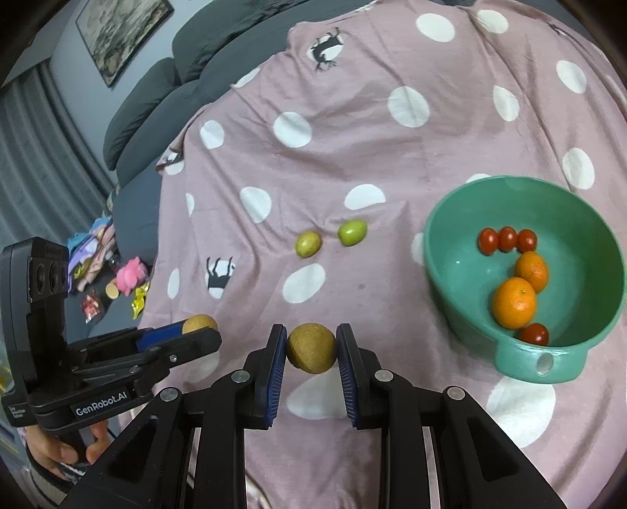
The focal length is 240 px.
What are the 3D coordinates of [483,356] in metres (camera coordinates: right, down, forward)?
(0.127, 0.066, 0.138)

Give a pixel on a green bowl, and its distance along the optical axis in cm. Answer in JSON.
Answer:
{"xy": [443, 251], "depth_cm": 21.6}

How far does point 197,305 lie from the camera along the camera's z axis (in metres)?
0.402

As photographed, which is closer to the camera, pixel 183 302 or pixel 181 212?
pixel 183 302

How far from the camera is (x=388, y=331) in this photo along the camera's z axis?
0.728 ft

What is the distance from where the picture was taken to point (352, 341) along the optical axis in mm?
104

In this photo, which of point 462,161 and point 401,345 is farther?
point 462,161

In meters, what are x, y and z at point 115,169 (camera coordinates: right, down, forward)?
(-0.958, -0.481, 0.809)

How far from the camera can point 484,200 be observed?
212mm

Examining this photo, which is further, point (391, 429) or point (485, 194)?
point (485, 194)

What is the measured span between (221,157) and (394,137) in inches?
12.92

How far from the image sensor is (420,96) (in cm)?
28.2

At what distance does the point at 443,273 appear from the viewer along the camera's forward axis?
8.63 inches

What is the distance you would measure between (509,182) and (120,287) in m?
1.061

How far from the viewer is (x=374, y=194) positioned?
38.2 cm

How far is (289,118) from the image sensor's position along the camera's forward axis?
0.356 meters

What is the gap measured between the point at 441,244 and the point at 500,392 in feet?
0.493

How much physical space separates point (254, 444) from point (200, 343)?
0.120 m
